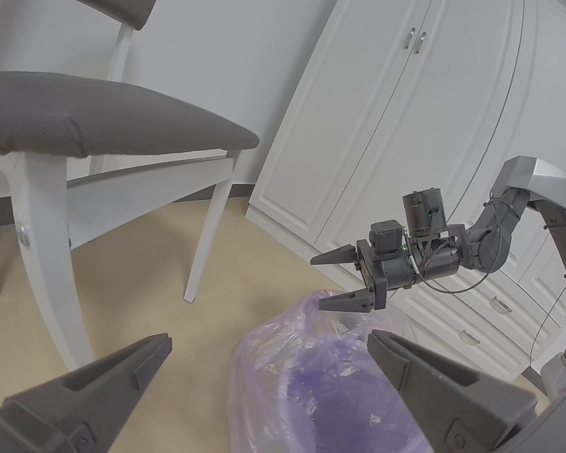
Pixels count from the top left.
(1) Which is more close to camera, point x=127, y=289 or point x=133, y=177?
Solution: Point x=133, y=177
(2) Is point x=313, y=110 nearer than 60 inches to the camera or not? (yes/no)
Solution: Yes
(3) Tell me: point x=355, y=359 or point x=243, y=118, which is nearer the camera?
Solution: Point x=355, y=359
(4) What distance is point x=345, y=53 from the camera at?
Solution: Approx. 29 inches
(5) Point x=388, y=283 is how far from the camera?
Solution: Approx. 10 inches
(6) If you stretched a string from point x=133, y=177 straight to point x=127, y=289, how long would it be?
Solution: Approx. 18 inches
